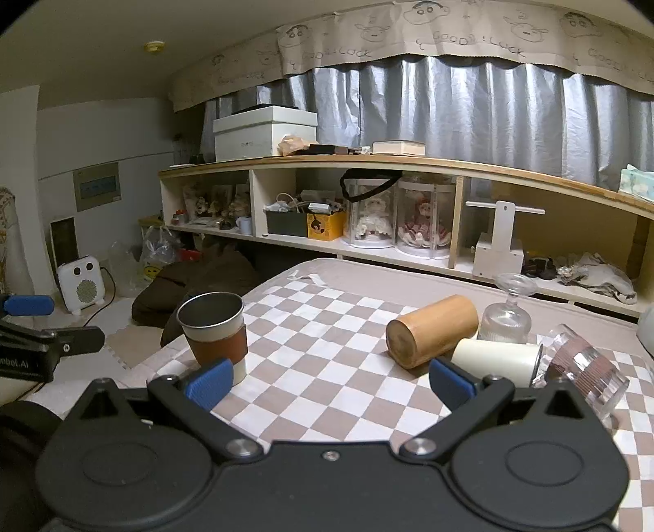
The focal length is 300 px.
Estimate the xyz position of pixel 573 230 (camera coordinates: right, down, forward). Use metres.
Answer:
(0.766, -0.173, 0.739)

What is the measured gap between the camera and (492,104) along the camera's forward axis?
794mm

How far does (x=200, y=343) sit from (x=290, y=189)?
98.8 cm

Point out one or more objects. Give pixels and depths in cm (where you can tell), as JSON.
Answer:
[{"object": "glass decanter", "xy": [507, 315]}, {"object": "tipped faceted glass", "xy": [585, 368]}, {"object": "wooden cylinder", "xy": [431, 330], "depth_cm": 36.6}, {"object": "cluttered shelf", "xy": [368, 246], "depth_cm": 94.3}, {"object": "white paper cup", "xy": [497, 358], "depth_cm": 29.7}]

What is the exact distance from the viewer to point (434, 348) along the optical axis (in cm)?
36.6

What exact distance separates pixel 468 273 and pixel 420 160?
318 mm

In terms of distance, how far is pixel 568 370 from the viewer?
0.879 ft

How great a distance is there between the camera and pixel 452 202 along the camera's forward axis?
2.602 feet

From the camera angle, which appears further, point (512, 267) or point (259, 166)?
point (259, 166)

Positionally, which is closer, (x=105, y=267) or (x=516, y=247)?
(x=516, y=247)

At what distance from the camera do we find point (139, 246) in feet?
6.436

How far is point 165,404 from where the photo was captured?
6.8cm

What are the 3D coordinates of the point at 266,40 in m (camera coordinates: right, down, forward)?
(-0.311, -1.121, 1.044)

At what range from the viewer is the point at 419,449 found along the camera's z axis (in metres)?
0.055

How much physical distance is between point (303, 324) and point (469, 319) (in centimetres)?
25.9

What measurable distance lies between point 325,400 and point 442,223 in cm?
64.9

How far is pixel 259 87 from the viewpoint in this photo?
1.190 metres

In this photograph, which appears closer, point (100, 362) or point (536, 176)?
point (536, 176)
